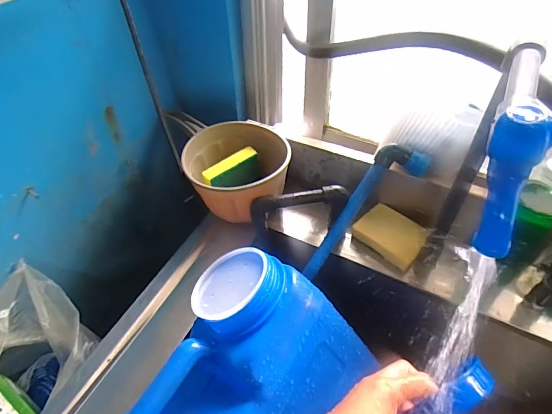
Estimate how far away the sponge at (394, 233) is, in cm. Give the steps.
Edges: (362, 215), (418, 254)
Actual size ≈ 10.6 cm
Size in the image = sqrt((418 - 362)^2 + (254 - 215)^2) = 68 px
Focal length ≈ 400 px
Distance = focal length * actual size / size in the image = 400 * 10.6 / 68 = 62.4 cm
